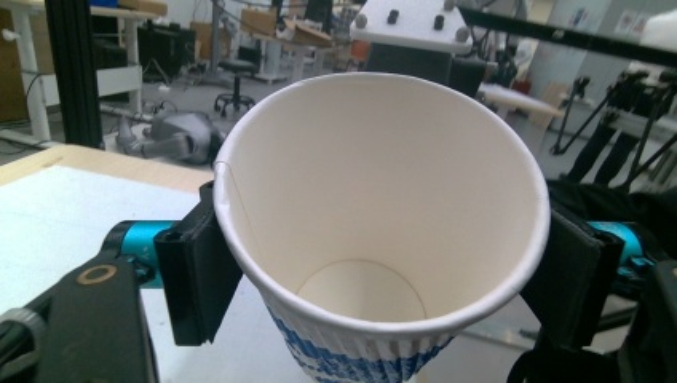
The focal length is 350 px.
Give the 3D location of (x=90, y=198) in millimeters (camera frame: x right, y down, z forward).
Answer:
(-315, 9, 436)

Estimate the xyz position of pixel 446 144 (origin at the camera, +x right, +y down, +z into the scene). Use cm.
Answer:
(3.0, -1.3, 9.8)

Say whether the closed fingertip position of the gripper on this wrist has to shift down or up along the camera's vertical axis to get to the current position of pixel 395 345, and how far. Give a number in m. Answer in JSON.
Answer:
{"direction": "down", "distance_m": 0.020}

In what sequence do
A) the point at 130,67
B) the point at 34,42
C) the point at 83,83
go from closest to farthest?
the point at 83,83 → the point at 34,42 → the point at 130,67

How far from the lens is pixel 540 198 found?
74 millimetres

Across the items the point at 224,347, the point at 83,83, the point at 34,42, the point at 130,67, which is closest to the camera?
the point at 224,347

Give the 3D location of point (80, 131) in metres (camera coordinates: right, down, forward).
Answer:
(-0.871, -0.202, 1.159)

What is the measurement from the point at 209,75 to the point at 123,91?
1.355m

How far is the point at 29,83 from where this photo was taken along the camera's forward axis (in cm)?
171.0

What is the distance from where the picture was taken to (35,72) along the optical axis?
1698 mm

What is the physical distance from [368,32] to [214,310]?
127 millimetres

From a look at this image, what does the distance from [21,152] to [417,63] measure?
228.6 cm

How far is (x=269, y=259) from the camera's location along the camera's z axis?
102mm

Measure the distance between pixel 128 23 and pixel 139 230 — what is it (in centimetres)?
302.8

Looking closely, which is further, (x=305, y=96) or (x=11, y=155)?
(x=11, y=155)

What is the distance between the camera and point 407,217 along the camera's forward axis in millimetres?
124

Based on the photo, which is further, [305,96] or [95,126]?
[95,126]

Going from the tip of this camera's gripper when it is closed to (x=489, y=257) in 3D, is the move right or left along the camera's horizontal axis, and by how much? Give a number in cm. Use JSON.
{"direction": "right", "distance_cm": 2.8}

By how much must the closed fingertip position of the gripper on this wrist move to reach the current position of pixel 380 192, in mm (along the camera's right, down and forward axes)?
(5, -7, 10)

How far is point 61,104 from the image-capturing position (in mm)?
1122

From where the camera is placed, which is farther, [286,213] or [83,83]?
[83,83]

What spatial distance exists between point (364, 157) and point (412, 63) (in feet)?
0.231

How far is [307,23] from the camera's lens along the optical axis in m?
2.452

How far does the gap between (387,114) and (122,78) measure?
2.651 metres

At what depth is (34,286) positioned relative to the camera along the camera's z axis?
0.993ft

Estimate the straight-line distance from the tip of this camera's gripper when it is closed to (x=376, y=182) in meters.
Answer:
0.014

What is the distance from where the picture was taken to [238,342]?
294mm
